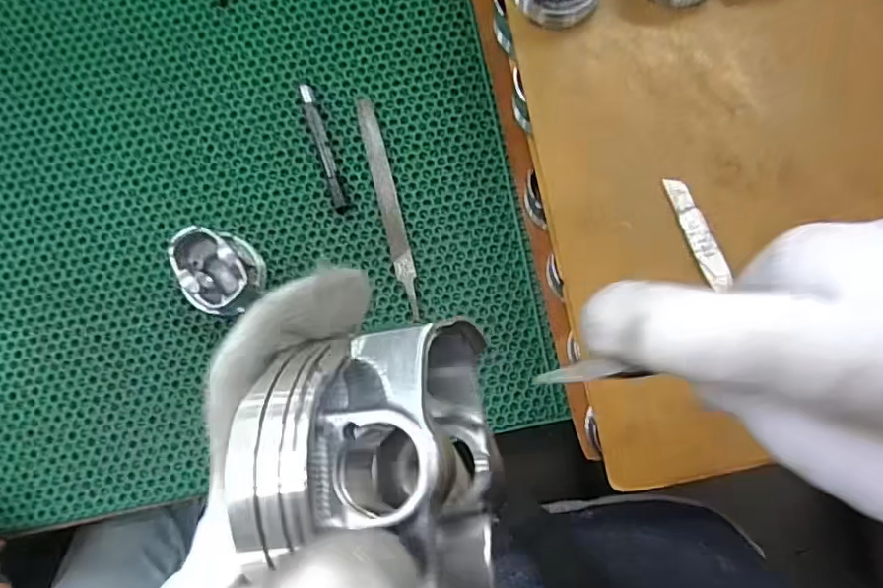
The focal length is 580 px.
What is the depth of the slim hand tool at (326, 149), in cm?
60.1
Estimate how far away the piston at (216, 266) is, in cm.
58.3
